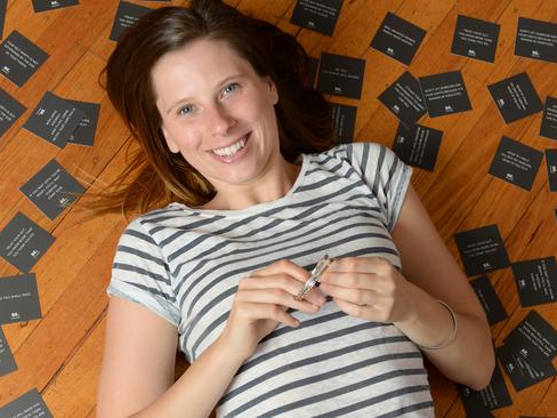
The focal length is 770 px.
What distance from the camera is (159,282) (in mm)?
1617

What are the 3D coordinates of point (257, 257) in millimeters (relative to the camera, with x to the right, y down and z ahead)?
(-43, 99, 1573)

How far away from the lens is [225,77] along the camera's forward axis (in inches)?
61.3

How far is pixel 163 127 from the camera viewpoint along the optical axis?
5.46ft

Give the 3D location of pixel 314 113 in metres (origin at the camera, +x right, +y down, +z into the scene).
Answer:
(0.09, -0.25, 2.00)

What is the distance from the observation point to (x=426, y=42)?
2.17 m

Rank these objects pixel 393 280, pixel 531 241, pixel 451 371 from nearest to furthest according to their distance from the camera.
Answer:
pixel 393 280 → pixel 451 371 → pixel 531 241

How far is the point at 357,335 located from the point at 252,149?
1.43ft

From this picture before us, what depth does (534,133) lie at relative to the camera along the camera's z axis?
215 centimetres

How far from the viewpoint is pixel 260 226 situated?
1655mm

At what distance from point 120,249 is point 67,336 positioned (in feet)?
1.23

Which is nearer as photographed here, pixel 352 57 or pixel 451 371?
pixel 451 371

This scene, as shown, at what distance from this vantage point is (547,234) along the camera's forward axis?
6.84 ft

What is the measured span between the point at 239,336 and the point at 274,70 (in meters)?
0.70

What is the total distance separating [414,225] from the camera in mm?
1754

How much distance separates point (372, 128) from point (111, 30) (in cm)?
76

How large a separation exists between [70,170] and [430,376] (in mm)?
1061

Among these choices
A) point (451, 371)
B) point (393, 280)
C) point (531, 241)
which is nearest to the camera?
point (393, 280)

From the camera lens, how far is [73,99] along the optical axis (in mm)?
2018

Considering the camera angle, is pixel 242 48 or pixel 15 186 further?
pixel 15 186

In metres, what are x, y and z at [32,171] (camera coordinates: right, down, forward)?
(-0.64, -0.10, 1.96)

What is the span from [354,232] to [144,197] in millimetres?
592
